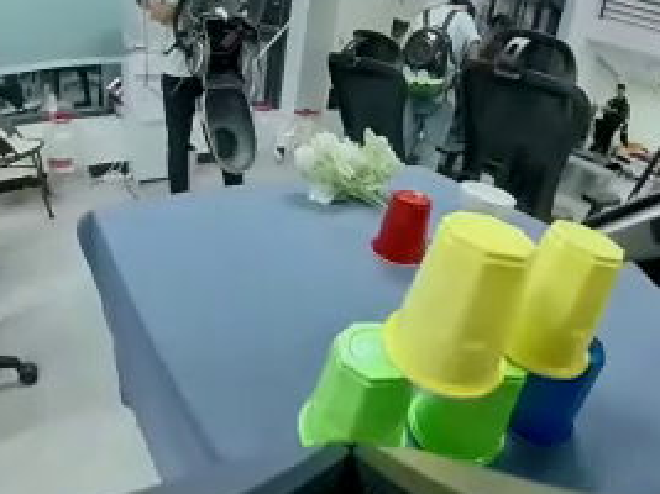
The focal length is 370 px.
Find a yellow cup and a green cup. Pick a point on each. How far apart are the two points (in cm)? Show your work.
Yellow cup: at (446, 332), depth: about 17.4 cm
Green cup: at (359, 403), depth: about 19.3 cm
Gap in the image plane: about 5.9 cm
Depth gap = 19.3 - 17.4 = 1.9 cm
Distance = sqrt(gap in the image plane^2 + depth gap^2) = sqrt(5.9^2 + 1.9^2) = 6.2 cm
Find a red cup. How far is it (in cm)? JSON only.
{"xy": [401, 240], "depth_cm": 44.2}
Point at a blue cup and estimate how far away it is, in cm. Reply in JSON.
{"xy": [550, 403], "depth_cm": 23.7}
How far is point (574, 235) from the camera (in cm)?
19.0
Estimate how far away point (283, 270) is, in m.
0.400
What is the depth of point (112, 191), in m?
2.156
